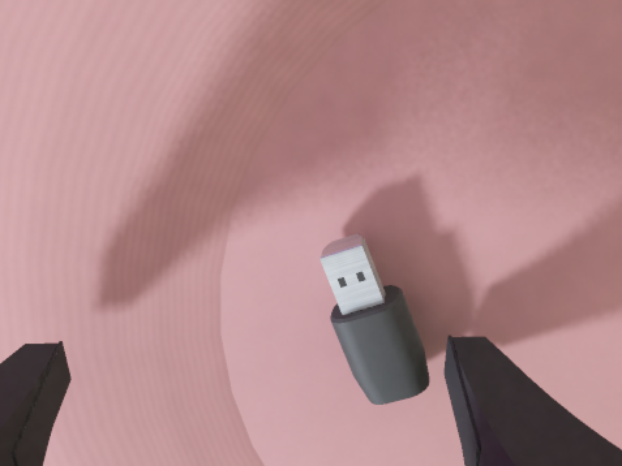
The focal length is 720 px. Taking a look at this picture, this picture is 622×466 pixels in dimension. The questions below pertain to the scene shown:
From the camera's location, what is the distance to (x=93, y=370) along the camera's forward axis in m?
0.146

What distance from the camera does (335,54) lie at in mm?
126

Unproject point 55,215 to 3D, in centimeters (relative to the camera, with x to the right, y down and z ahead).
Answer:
(-4.8, -0.3, 13.5)

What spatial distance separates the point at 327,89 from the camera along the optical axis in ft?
0.420

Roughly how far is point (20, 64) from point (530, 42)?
0.286 ft

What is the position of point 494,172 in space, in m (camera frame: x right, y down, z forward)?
(0.033, -0.011, 0.129)

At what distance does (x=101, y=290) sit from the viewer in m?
0.141

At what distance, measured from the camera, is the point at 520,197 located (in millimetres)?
130

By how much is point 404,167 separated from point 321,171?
15 mm

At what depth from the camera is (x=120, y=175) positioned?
132mm

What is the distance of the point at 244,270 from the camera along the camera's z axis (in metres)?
0.142

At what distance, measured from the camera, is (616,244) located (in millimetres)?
130
